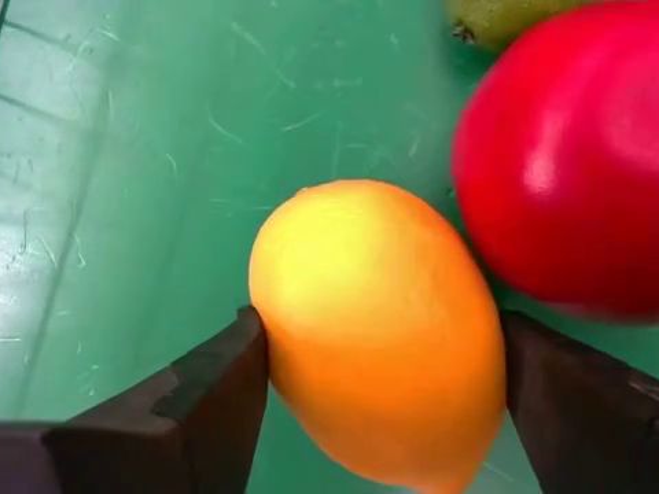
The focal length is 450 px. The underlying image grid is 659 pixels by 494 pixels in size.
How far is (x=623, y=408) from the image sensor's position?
6.0 cm

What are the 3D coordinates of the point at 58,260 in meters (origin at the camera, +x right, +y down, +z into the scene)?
(-0.093, 0.004, 0.154)

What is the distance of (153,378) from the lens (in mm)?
71

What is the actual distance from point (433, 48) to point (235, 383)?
102 millimetres

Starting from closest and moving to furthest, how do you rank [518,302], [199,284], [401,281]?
[401,281] < [518,302] < [199,284]

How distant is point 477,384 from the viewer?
8.8cm

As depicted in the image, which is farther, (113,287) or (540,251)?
(113,287)

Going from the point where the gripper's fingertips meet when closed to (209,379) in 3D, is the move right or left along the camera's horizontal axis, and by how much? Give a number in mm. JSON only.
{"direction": "left", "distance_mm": 33}

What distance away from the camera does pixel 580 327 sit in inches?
4.46

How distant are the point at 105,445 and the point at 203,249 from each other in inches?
3.87

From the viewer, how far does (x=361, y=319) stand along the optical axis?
0.09 metres

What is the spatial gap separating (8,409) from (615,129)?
0.20m

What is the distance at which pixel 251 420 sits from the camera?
0.288 ft

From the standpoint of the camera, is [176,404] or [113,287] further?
[113,287]

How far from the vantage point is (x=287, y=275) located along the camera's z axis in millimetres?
96

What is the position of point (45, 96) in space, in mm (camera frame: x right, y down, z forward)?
(-98, -52, 157)

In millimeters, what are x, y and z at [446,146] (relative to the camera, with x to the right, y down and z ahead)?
(32, -28, 122)

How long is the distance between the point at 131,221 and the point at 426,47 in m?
0.11

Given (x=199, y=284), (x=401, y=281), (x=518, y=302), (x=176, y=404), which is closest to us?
(x=176, y=404)

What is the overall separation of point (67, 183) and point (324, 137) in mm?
91

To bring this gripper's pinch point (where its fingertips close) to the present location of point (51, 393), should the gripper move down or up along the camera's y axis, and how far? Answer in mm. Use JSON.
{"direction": "down", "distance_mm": 30}

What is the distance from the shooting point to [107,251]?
149 mm

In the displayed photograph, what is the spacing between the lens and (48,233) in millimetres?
155

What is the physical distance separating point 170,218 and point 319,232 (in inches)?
2.64

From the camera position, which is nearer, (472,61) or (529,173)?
(529,173)

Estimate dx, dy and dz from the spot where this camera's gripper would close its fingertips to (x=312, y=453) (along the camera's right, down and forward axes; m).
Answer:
(-0.019, 0.042, 0.024)

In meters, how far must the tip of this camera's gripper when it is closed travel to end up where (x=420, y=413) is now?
0.03
